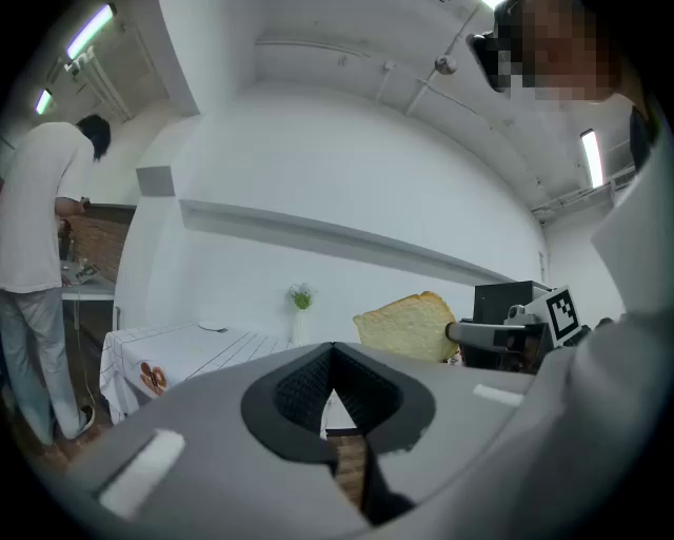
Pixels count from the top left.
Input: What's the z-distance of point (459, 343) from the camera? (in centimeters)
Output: It's 16.7 centimeters away.
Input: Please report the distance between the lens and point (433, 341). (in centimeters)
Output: About 18.9 centimeters.
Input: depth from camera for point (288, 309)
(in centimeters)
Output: About 94.8 centimeters from the camera.
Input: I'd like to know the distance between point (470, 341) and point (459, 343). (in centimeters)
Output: Roughly 2.1 centimeters in a straight line.
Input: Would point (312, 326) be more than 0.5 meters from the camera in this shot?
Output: Yep
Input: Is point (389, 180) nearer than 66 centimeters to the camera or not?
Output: Nope
